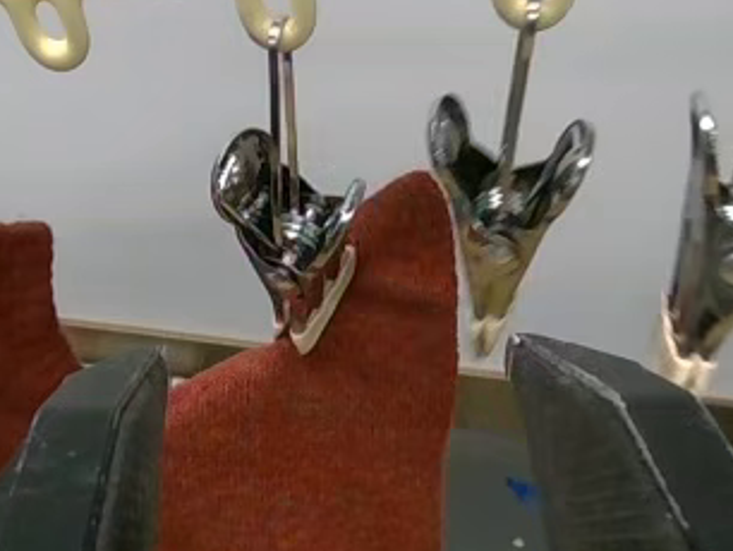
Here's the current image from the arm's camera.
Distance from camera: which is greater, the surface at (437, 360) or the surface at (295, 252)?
surface at (437, 360)
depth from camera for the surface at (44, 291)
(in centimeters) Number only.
21.4
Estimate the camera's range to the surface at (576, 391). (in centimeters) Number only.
8.8
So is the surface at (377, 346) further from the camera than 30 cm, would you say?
nope
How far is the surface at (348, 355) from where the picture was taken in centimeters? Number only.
19.8
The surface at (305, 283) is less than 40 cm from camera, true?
yep
